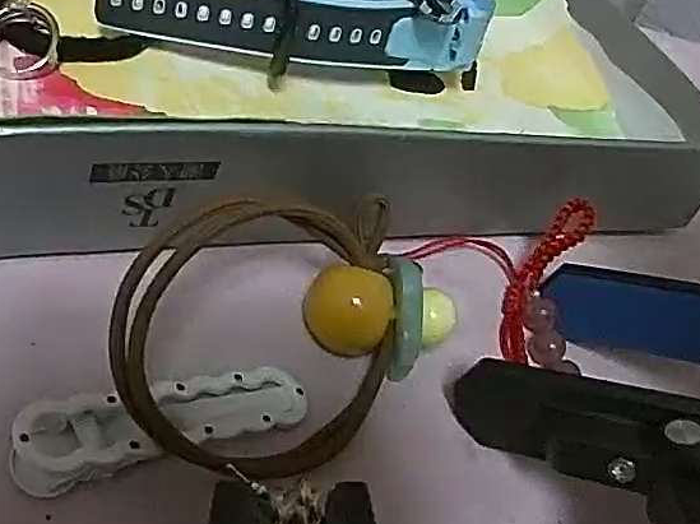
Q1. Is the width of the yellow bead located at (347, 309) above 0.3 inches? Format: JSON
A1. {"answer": true}

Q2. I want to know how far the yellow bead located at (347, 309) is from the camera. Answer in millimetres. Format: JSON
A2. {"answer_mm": 150}

